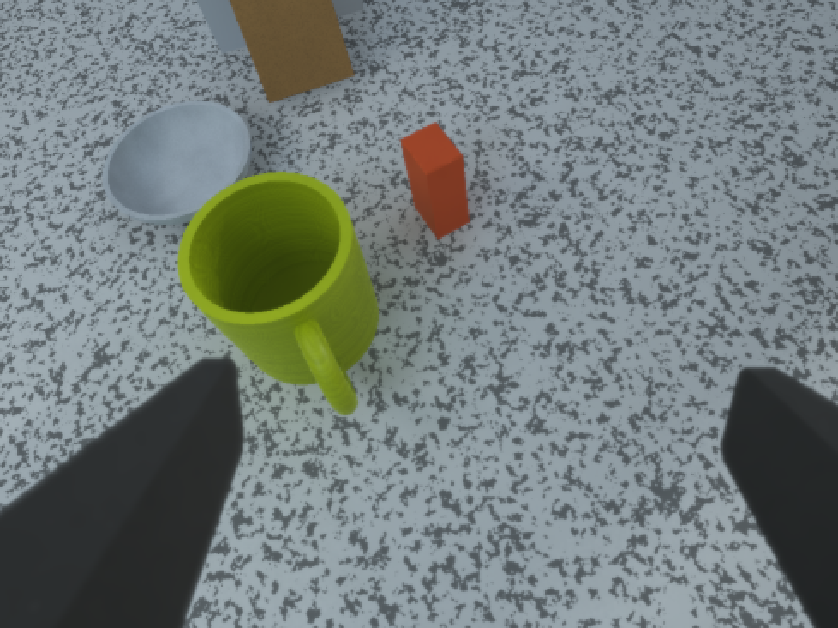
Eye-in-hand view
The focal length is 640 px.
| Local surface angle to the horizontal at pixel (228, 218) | 89° |
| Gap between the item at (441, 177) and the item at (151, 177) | 9.0 cm |
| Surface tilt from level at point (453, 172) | 89° |
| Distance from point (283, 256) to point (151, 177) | 11.2 cm |
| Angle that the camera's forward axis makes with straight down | 27° |
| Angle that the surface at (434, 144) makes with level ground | 0° |
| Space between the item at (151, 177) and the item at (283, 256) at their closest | 4.4 cm |
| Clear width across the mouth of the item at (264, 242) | 6.2 cm |
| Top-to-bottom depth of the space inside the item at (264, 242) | 6.6 cm |
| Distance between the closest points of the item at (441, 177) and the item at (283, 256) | 4.0 cm |
